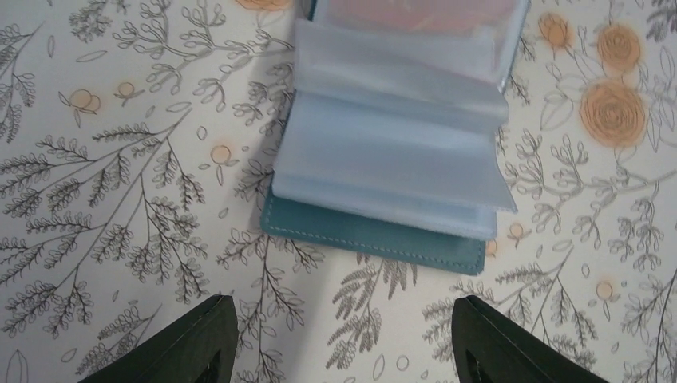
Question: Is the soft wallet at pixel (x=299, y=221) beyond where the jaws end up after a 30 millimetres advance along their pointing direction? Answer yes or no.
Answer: Yes.

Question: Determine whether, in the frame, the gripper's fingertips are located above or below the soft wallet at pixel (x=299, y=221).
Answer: In the frame, the gripper's fingertips are below the soft wallet at pixel (x=299, y=221).

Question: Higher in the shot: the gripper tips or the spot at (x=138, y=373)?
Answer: The gripper tips are higher in the shot.

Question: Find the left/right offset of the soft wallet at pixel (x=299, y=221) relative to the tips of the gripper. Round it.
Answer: Best guess: 2 centimetres to the left.

